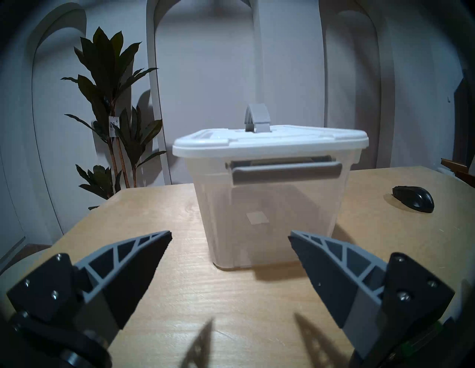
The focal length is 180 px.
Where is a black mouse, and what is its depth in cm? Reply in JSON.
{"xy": [413, 200], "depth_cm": 33.0}
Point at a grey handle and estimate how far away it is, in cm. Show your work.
Location: (259, 174)
Edges: (231, 176), (341, 169)
Span in the image = √((341 − 231)² + (176 − 169)²) = 110 px
Actual span ≈ 10.3 cm
Depth = focal length × actual span / span in the image = 180 × 10.3 / 110 = 16.9 cm
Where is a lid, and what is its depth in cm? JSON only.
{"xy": [286, 141], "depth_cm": 15.8}
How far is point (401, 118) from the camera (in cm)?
145.2
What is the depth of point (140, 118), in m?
1.153
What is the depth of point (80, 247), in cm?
28.1
